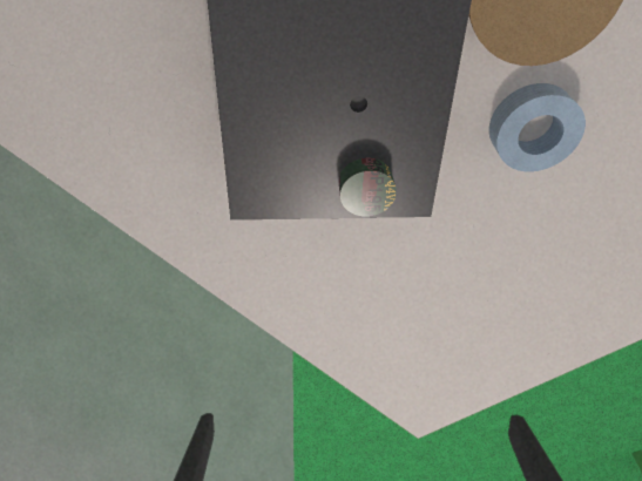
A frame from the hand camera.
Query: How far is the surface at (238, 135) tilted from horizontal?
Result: about 0 deg
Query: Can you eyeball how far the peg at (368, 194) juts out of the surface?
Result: about 1.5 centimetres
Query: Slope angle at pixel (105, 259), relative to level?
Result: about 90 deg
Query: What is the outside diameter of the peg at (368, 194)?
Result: about 3.5 centimetres
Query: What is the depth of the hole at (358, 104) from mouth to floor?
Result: about 0.5 centimetres
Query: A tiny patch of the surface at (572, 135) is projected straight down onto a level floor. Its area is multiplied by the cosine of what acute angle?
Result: about 0 deg
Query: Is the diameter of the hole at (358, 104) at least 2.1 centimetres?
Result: no
